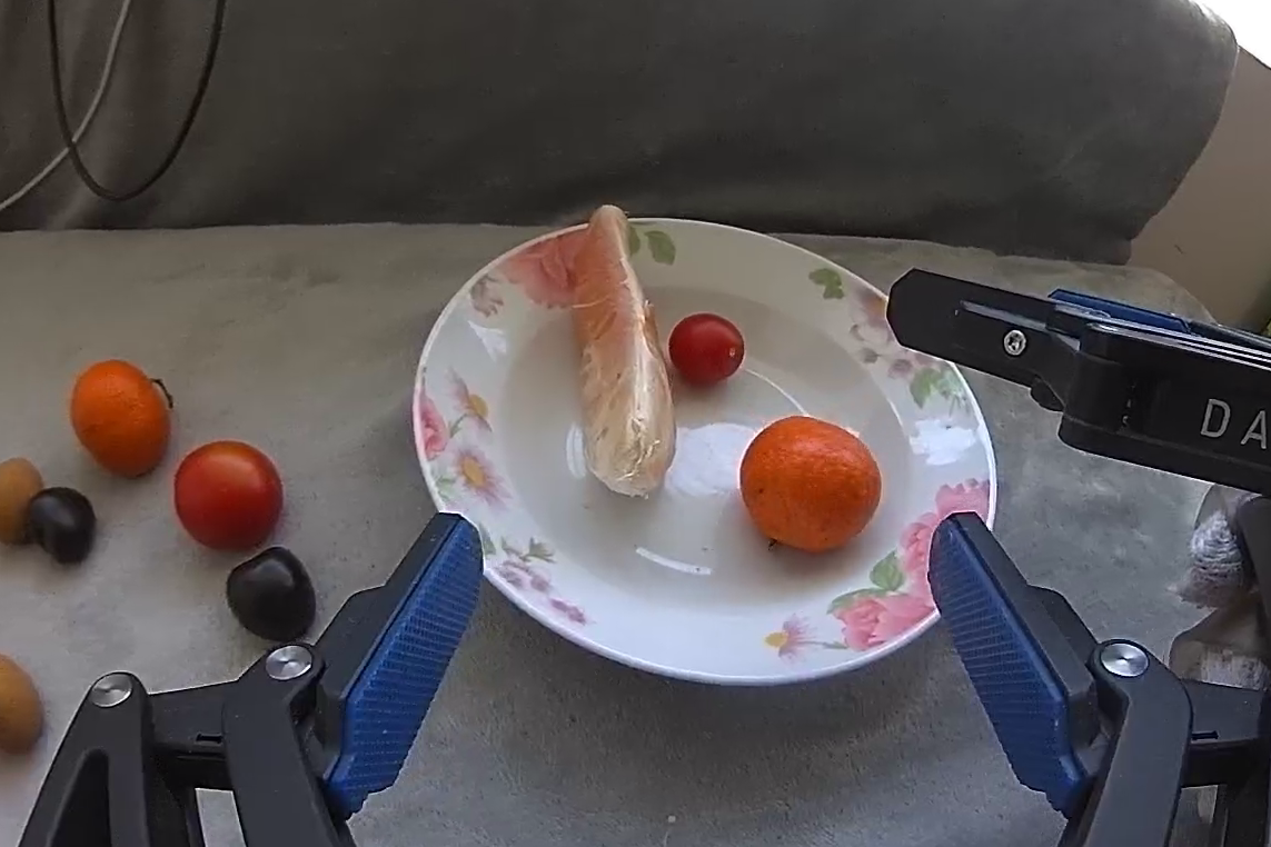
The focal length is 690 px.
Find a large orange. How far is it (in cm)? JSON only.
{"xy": [808, 479], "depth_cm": 18.2}
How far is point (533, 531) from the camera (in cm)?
16.7
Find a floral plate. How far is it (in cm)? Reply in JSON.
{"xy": [666, 584], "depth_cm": 17.6}
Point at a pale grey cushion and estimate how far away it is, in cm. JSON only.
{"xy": [593, 840], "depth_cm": 12.6}
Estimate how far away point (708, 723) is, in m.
0.155
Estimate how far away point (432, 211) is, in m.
0.302
